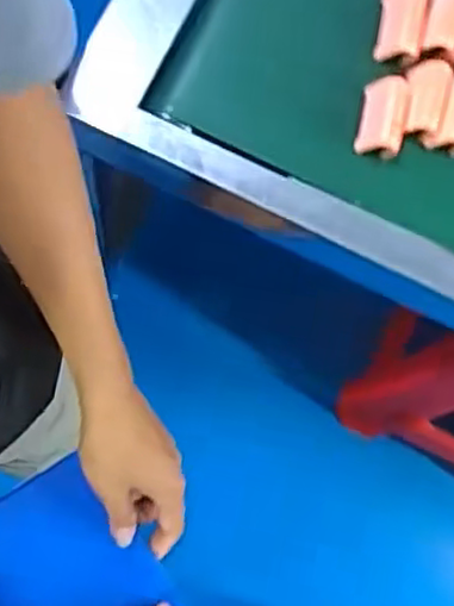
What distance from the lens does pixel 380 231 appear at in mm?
825

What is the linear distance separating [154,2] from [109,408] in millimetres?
497

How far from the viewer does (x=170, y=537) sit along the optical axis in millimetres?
640

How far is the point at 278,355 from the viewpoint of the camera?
1.587 metres

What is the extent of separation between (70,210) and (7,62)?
158 millimetres

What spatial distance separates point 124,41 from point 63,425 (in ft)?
1.398

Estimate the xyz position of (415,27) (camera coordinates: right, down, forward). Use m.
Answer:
(0.190, -0.281, 0.863)

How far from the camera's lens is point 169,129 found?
32.96 inches

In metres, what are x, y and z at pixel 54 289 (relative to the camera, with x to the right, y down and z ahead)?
(-0.122, -0.009, 0.542)

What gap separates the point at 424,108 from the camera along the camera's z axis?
84.2 cm

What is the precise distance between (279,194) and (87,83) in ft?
0.748

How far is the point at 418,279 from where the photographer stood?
0.826 meters

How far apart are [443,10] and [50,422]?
60.8 cm

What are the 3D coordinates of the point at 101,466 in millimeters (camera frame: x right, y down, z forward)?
(-97, 127, 593)

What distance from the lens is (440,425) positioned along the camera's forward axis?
4.481 feet

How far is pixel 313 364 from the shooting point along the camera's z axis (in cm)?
156.8

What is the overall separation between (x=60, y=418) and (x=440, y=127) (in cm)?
51.1

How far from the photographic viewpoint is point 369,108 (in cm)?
84.8
